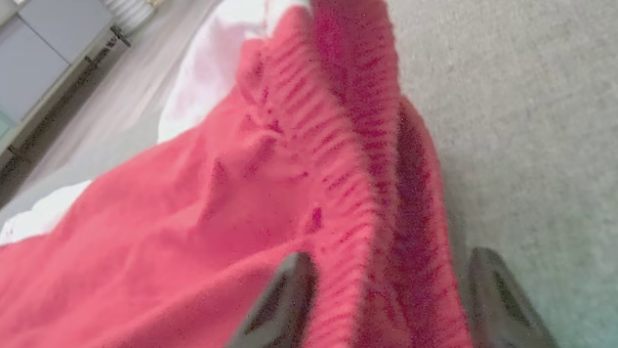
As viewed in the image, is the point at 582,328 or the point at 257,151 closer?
the point at 582,328

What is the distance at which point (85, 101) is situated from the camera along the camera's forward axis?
275.6 centimetres

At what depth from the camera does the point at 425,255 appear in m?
0.106

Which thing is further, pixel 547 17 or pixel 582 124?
pixel 547 17

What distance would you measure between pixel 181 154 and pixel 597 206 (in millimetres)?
128

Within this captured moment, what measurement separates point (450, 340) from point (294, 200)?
5.2 cm

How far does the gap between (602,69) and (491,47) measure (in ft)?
0.143

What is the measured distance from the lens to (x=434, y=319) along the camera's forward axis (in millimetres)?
96

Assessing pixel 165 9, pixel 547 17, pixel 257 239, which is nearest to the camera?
pixel 257 239

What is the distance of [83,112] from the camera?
8.372 ft

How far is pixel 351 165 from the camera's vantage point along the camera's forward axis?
0.337 ft

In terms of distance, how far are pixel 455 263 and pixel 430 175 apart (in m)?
0.022

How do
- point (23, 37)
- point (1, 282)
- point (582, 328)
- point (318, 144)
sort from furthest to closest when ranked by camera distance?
point (23, 37), point (1, 282), point (318, 144), point (582, 328)

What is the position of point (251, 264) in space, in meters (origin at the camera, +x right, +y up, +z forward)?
(-0.013, -0.021, 0.115)

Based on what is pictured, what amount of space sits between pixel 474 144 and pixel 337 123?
4.7cm

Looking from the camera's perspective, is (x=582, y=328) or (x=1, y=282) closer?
(x=582, y=328)

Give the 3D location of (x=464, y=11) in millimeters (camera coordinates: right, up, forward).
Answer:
(61, 64, 188)

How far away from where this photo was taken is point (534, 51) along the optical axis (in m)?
0.142

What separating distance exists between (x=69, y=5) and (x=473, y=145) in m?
3.141

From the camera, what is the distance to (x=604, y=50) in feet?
0.407

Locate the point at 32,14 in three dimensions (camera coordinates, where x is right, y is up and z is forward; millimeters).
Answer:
(-1338, 772, 2650)

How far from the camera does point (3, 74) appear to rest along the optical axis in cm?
242.8

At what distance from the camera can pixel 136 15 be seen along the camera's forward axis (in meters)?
3.324
